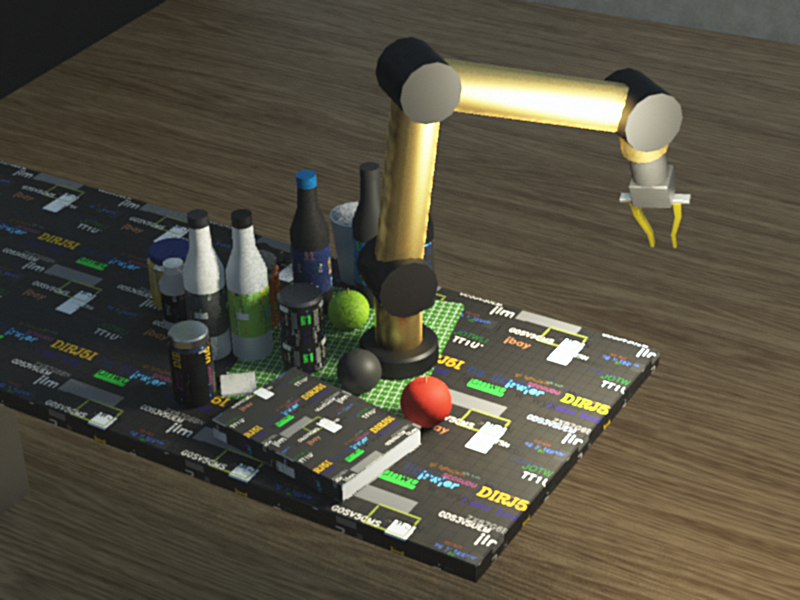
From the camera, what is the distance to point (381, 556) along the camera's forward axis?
3314 mm

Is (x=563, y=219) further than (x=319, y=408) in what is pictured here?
Yes

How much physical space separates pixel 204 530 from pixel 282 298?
1.15m

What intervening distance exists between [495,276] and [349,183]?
659 millimetres

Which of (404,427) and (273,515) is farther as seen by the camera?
(273,515)

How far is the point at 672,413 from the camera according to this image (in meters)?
3.70

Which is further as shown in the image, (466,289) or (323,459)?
(466,289)

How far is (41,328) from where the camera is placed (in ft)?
8.37

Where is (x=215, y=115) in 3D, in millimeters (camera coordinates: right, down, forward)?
(-568, -568, 5107)

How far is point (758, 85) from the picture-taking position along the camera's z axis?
17.028 ft

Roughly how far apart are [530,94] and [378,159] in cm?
258.8

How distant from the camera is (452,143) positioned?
16.067 feet

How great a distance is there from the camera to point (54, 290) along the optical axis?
104.24 inches

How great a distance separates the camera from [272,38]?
5.62 metres

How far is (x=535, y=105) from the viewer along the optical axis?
7.395 ft

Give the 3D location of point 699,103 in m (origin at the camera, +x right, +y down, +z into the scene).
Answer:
(0.919, -0.603, 5.089)

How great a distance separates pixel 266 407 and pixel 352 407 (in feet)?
0.39
